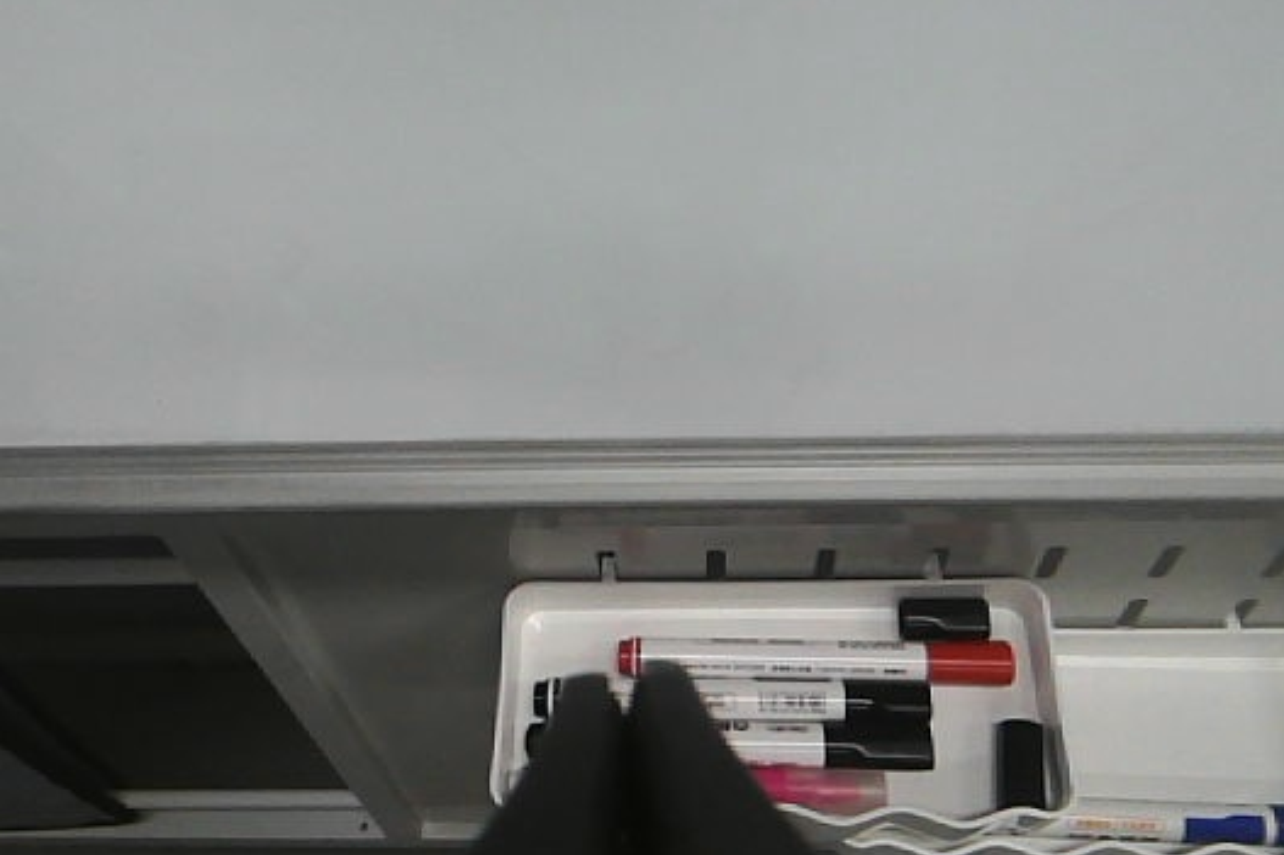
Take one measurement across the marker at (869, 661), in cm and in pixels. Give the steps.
True size ≈ 14.3 cm
Edge pixels: (617, 658), (1014, 664)
Apparent size = √((1014 − 617)² + (664 − 658)²) = 397 px
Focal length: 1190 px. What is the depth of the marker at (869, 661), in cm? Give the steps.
Distance from the camera = focal length × true size / apparent size = 1190 × 14.3 / 397 = 42.9 cm
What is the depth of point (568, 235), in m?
0.292
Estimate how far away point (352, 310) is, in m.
0.303
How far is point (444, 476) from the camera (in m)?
0.319
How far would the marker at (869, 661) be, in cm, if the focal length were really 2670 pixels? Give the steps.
Distance from the camera = focal length × true size / apparent size = 2670 × 14.3 / 397 = 96.2 cm
